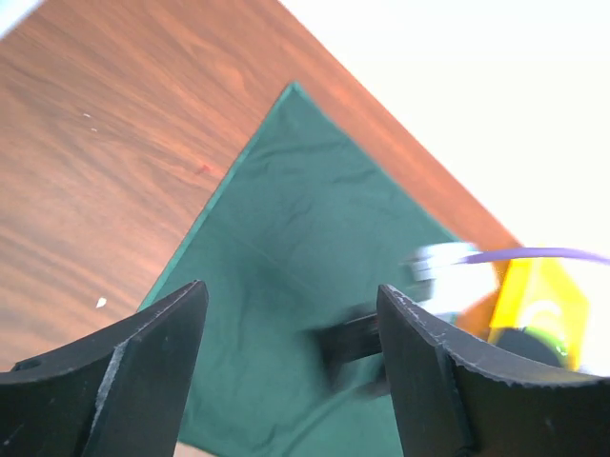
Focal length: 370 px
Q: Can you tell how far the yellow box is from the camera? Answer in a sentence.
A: The yellow box lies at roughly 28.6 inches from the camera.
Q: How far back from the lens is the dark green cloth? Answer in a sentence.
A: The distance between the lens and the dark green cloth is 21.0 inches.
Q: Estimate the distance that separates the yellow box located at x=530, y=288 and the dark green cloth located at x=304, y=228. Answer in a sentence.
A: Measured in 3D, the distance from the yellow box located at x=530, y=288 to the dark green cloth located at x=304, y=228 is 19.5 inches.
